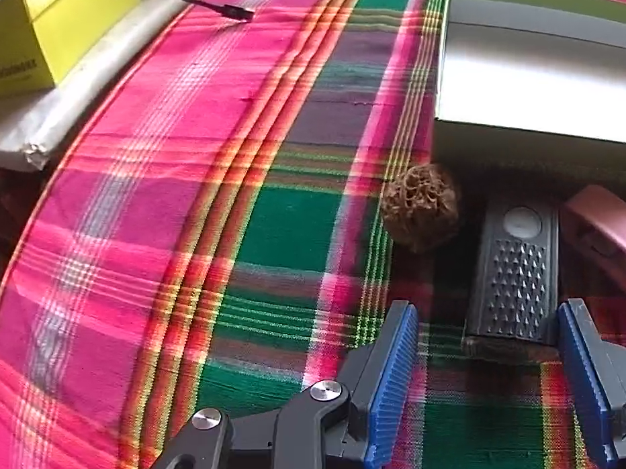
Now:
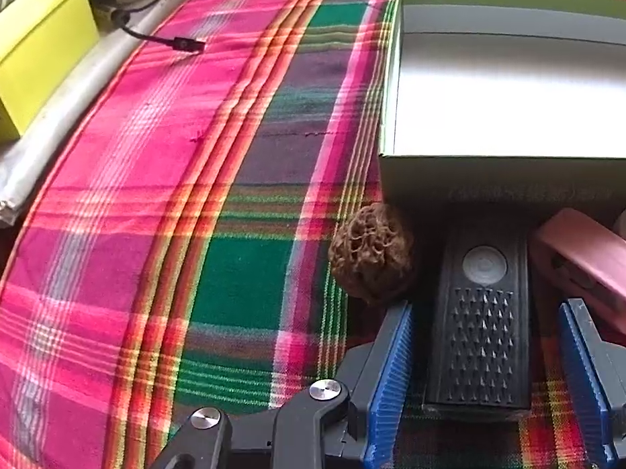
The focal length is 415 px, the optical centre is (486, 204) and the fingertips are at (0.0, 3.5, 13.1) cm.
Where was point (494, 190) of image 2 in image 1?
[532, 162]
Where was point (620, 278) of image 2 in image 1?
out of view
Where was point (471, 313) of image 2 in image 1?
[509, 261]
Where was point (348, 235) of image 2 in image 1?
[403, 187]
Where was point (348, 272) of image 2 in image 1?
[402, 217]
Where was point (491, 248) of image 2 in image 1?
[528, 209]
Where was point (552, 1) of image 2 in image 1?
[587, 7]
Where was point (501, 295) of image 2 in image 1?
[536, 248]
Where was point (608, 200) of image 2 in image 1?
out of view
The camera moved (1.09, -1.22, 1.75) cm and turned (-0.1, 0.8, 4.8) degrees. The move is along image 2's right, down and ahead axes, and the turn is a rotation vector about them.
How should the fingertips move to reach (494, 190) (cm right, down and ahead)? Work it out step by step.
Match in image 1: (532, 162)
Lens distortion: small
With the camera's turn undone = (532, 162) rotated by (0.1, -0.8, -4.8) degrees = (522, 158)
Disparity in y = 158 - 190 = -32 px
Pixels from centre = 158 - 204 = -46 px
Depth = (focal length * move down - pixels from centre * move ahead) / disparity = (415 * (-1.22) - (-46) * 1.75) / (-32) = (-506.3 - (-80.5)) / (-32) = -425.8 / (-32) = 13.3 cm
Right of the camera = (x - centre x) * depth / focal length = (494 - 486) * 13.3 / 415 = 0.3 cm
Down from the camera = (y - centre y) * depth / focal length = (190 - 204) * 13.3 / 415 = -0.4 cm
From the fingertips = (right, down, depth) - fingertips = (0.3, -0.4, 13.3) - (0.0, 3.5, 13.1) = (0.3, -3.9, 0.2) cm
Would closing now pinch that exact spot? no
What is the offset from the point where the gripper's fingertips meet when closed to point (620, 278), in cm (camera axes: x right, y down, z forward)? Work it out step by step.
Match in image 1: out of view, so can't triangulate
Estimated depth ≈ 11.6 cm
Right of the camera ≈ 4.0 cm
Down from the camera ≈ 2.2 cm
From the fingertips = (right, down, depth) - fingertips = (4.0, 2.2, 11.6) - (0.0, 3.5, 13.1) = (4.0, -1.3, -1.5) cm
Would closing now pinch that exact spot? maybe
